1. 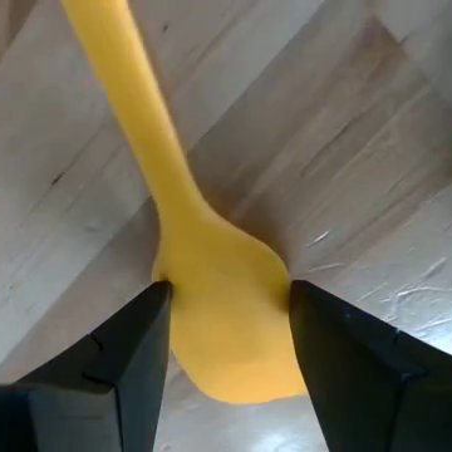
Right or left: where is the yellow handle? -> left
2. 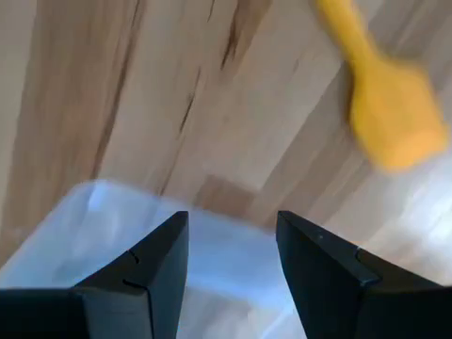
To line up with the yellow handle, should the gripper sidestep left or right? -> right
